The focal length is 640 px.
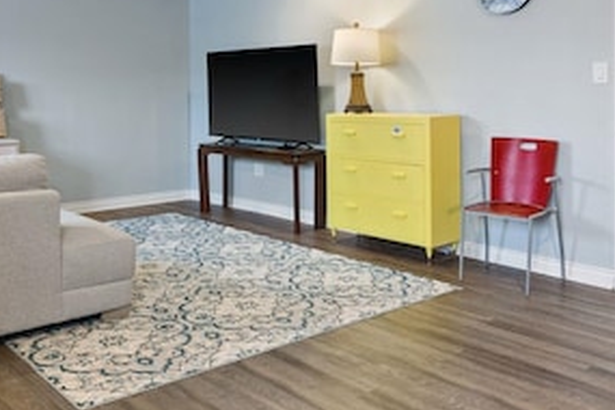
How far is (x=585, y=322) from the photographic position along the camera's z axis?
3.47m

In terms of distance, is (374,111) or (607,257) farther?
(374,111)

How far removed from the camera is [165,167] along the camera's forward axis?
6.74m

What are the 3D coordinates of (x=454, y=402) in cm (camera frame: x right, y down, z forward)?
(52, 70, 257)

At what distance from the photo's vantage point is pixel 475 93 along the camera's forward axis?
451 cm

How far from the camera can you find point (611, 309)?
368 centimetres

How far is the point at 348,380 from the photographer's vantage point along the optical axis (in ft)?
8.92

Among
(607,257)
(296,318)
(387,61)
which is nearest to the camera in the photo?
(296,318)

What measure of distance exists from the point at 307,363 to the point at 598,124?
91.8 inches

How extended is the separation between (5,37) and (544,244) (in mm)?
4654

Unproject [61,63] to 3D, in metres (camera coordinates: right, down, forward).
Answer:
(-2.36, -1.34, 5.81)

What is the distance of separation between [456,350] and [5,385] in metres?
1.90

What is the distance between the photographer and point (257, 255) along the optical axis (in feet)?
14.9

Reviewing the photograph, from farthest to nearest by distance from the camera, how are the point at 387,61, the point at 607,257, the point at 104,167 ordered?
the point at 104,167, the point at 387,61, the point at 607,257

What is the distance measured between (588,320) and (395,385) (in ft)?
4.37

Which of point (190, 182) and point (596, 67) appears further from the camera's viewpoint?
point (190, 182)

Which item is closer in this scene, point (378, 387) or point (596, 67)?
point (378, 387)

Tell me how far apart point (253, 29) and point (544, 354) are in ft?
13.4

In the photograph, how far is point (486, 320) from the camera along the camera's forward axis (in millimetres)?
3447

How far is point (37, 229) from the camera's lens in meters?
2.88

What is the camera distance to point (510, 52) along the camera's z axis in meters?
4.28

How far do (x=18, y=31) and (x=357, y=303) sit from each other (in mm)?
4006

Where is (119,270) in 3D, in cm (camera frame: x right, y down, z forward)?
(-95, 32, 323)
